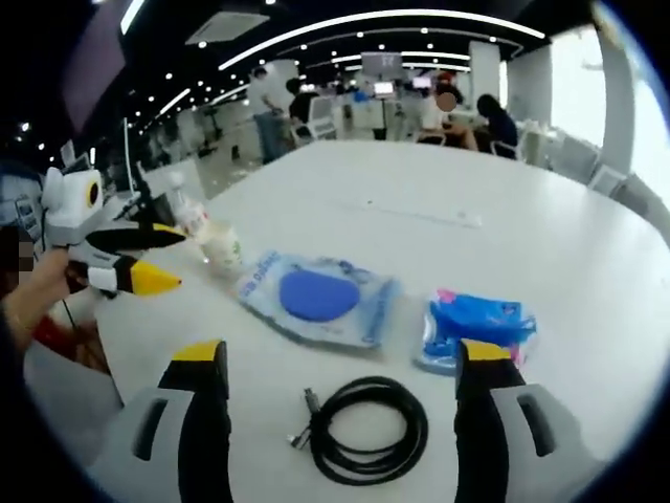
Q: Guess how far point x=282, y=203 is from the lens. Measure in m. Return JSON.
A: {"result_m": 0.520}
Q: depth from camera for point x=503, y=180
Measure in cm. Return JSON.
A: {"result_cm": 52.4}
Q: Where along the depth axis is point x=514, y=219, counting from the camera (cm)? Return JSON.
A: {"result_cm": 36.8}
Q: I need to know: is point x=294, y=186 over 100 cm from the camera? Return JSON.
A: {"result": false}
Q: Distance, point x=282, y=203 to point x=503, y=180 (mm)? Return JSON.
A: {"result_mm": 646}
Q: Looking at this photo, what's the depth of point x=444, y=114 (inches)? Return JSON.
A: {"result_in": 70.3}
